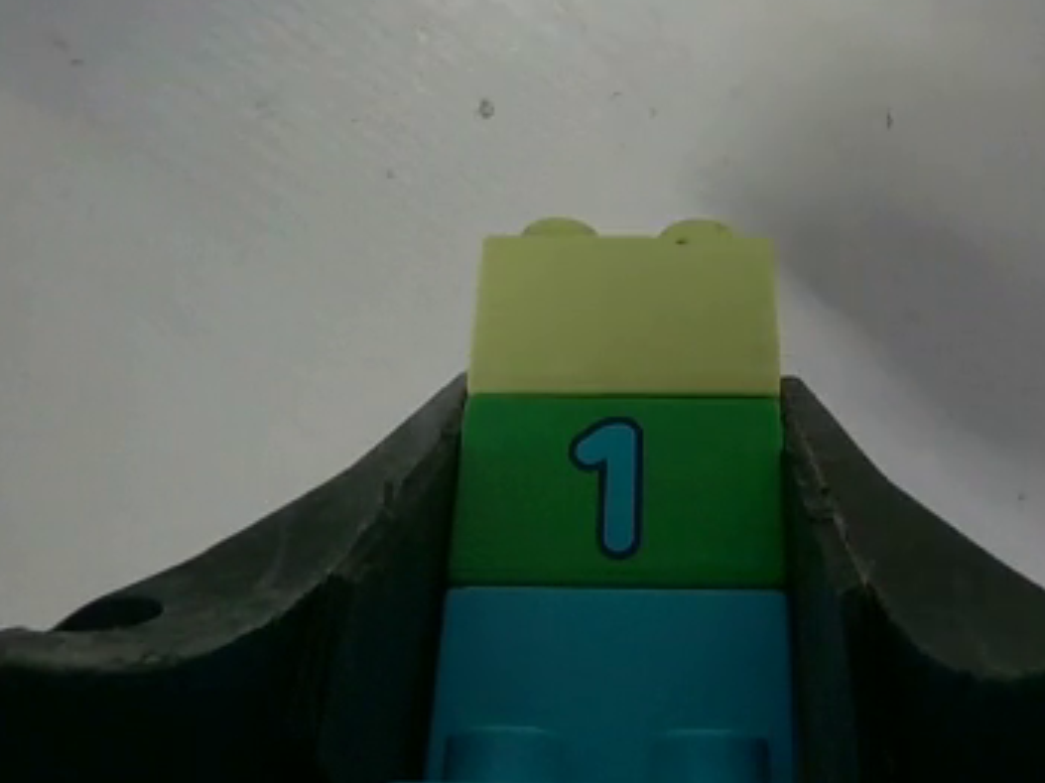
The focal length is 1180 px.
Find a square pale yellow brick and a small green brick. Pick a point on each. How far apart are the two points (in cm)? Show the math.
Square pale yellow brick: pixel (585, 314), depth ≈ 12.8 cm
Small green brick: pixel (579, 486), depth ≈ 11.6 cm
Offset across the image ≈ 1.6 cm
Depth offset = 12.8 - 11.6 = 1.2 cm
Distance = sqrt(offset across the image^2 + depth offset^2) = sqrt(1.6^2 + 1.2^2) = 2.0 cm
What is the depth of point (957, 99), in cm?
16.8
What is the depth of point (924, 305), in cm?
18.4
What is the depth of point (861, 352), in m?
0.190
